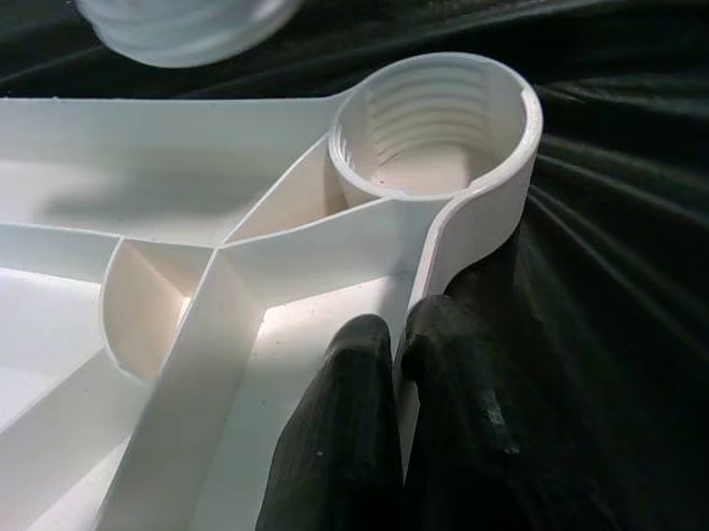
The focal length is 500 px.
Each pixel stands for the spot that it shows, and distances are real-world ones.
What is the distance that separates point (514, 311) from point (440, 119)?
6.3cm

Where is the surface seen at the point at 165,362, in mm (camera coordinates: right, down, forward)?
(-45, 23, 117)

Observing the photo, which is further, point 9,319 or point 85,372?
point 9,319

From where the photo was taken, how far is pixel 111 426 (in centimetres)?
12.4

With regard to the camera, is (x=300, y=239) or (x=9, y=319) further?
(x=9, y=319)

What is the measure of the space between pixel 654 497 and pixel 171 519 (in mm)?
100

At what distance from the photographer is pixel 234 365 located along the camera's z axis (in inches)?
5.20

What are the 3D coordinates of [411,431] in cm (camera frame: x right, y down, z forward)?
(1.0, 2.9, 8.5)

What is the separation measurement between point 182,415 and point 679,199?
13.6 centimetres

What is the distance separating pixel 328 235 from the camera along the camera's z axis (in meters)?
0.128

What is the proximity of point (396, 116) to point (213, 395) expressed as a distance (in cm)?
9.5

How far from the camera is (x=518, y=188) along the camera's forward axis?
0.130 metres

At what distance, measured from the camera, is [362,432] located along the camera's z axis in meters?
0.061

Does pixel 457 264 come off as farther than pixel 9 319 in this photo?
No

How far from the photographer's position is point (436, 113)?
5.80 inches

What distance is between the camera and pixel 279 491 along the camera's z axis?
2.40 inches

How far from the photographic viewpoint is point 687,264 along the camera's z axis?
0.119m

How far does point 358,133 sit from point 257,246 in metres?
0.048

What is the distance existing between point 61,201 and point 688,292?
0.724 ft

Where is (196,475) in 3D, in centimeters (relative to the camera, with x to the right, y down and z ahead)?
(-3.7, 5.0, 11.6)

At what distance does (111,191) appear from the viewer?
197mm
